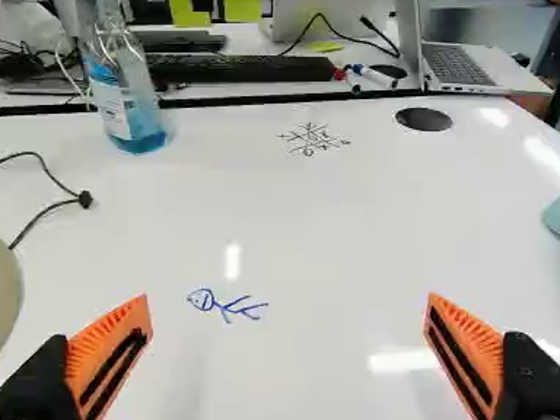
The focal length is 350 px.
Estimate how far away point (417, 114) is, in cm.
57.9
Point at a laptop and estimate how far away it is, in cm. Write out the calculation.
Position in the image: (460, 69)
Opposite edges: (421, 66), (533, 74)
Span in the image = sqrt((533 - 421)^2 + (74 - 66)^2) = 112 px
Physical span: about 21.6 cm
Depth = focal length * physical span / span in the image = 350 * 21.6 / 112 = 67.5 cm
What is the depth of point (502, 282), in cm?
30.7
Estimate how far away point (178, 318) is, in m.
0.26
